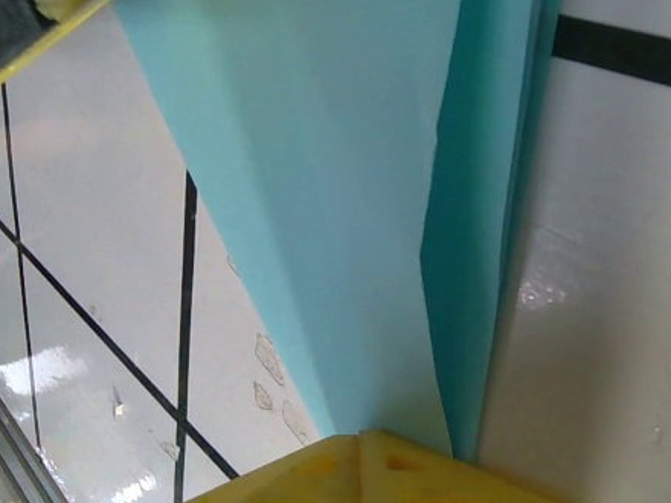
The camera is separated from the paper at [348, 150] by 8.2 cm.
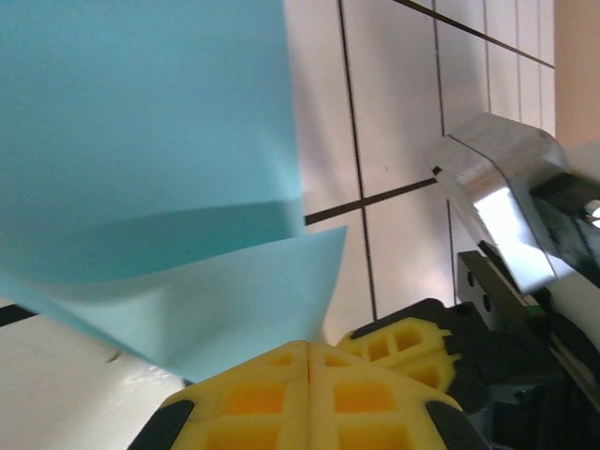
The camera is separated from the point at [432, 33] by 22.5 cm.
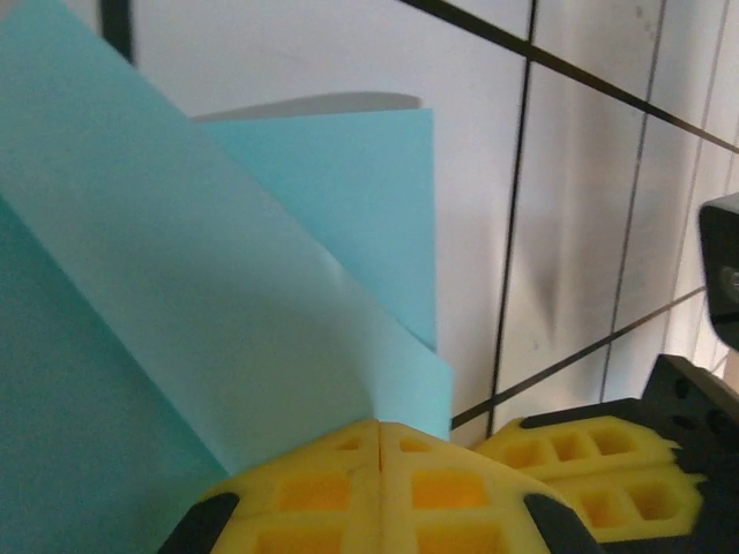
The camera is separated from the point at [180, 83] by 6.2 cm.
